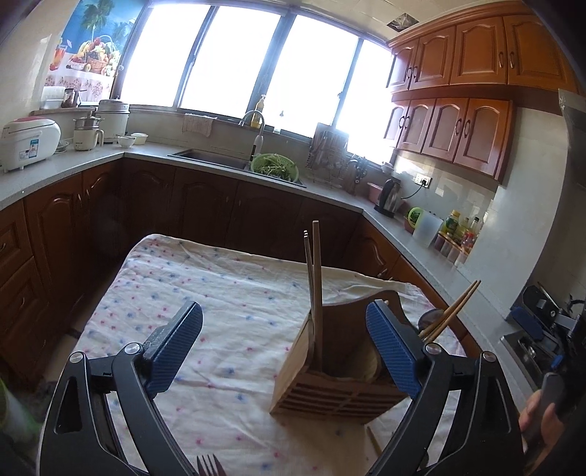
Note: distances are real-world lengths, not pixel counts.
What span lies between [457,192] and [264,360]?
1.471 metres

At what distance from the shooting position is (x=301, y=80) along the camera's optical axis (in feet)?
4.971

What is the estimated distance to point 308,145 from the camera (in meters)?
1.587

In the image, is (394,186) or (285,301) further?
(394,186)

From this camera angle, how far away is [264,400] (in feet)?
0.775

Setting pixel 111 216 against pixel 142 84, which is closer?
pixel 111 216

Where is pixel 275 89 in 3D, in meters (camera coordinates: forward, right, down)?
(1.537, -0.050, -1.215)

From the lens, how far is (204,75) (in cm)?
143.5

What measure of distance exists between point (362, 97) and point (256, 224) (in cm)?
147.0

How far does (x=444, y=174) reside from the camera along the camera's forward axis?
4.024 ft

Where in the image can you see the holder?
(337, 370)

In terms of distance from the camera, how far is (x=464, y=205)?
3.344 ft

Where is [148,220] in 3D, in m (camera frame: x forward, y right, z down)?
(1.178, -0.796, -0.115)

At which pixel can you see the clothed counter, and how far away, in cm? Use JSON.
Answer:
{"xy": [227, 293], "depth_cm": 40.2}

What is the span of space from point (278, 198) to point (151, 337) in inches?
45.21

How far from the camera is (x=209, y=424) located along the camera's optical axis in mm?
184

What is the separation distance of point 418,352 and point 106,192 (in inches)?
52.84

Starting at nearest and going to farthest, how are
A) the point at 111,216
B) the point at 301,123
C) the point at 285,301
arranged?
the point at 285,301 → the point at 111,216 → the point at 301,123

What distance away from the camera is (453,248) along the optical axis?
0.897 meters
